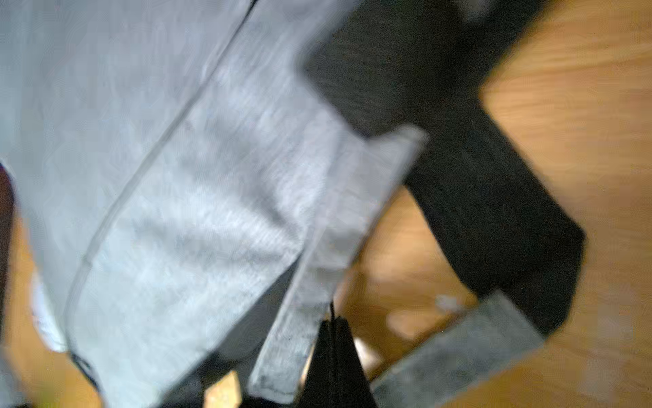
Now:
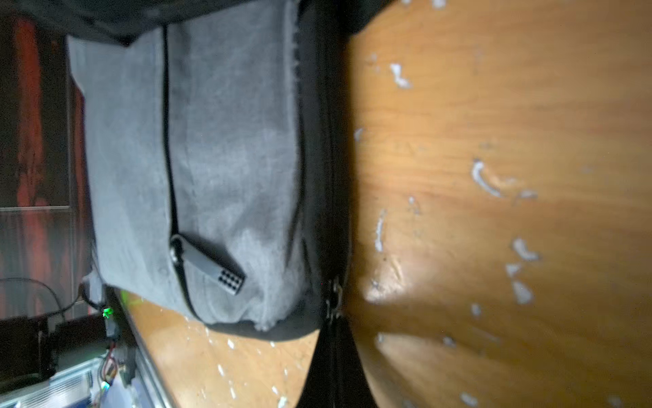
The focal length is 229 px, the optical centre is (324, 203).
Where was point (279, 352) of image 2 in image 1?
out of view
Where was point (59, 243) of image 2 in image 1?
out of view
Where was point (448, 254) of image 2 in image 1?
out of view
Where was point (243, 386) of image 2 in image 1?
out of view
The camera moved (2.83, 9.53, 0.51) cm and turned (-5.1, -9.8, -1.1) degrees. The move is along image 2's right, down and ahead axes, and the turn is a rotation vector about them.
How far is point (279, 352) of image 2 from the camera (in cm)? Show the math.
Match in image 1: out of view, so can't triangulate
Depth ≈ 12.5 cm
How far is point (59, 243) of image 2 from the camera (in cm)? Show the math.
Match in image 1: out of view, so can't triangulate
Depth ≈ 54.1 cm
